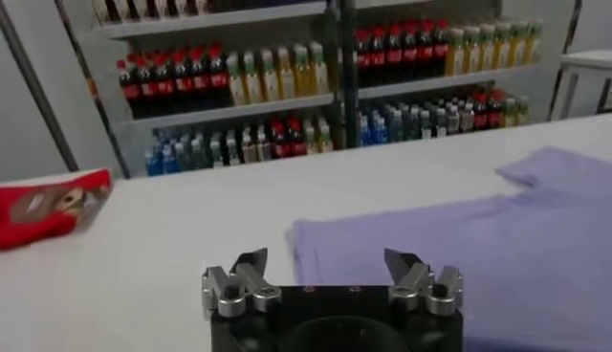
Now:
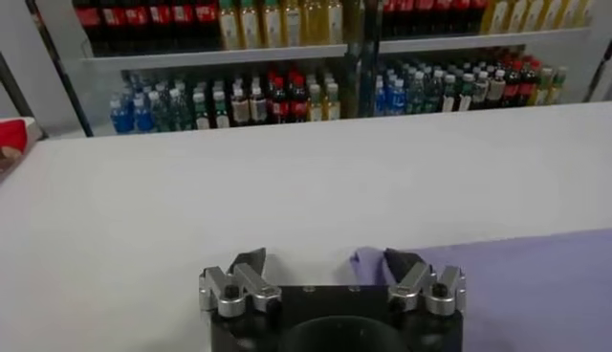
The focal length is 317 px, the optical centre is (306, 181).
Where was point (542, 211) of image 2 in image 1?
[410, 198]
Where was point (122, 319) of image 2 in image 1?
[180, 256]
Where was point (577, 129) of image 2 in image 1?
[460, 149]
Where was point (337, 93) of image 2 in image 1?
[329, 133]
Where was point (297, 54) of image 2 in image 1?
[293, 104]
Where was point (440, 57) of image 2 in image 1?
[417, 97]
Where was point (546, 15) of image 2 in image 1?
[499, 57]
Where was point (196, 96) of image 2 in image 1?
[213, 144]
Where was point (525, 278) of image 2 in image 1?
[383, 228]
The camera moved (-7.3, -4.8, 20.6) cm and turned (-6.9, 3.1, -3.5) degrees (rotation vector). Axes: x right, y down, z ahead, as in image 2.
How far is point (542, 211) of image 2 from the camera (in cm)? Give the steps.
In image 1: (410, 198)
Lens distortion: small
Corrected for the turn = (410, 198) rotated by (6.9, -3.1, 3.5) degrees = (391, 166)
Parallax in x = 391 - 542 = -151 px
Pixels from centre = 391 - 306 = 85 px
Depth = (focal length * move right - pixels from centre * move ahead) / parallax = (317 * (-7.3) - 85 * 20.6) / (-151) = (-2314.1 - 1751) / (-151) = -4065.1 / (-151) = 26.9 cm
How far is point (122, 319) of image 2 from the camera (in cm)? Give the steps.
In image 1: (180, 256)
Lens distortion: small
Corrected for the turn = (180, 256) rotated by (6.9, -3.1, 3.5) degrees = (159, 210)
Parallax in y = 210 - 319 = -109 px
Pixels from centre = 210 - 181 = 29 px
Depth = (focal length * move down - pixels from centre * move ahead) / parallax = (317 * (-4.8) - 29 * 20.6) / (-109) = (-1521.6 - 597.4) / (-109) = -2119 / (-109) = 19.4 cm
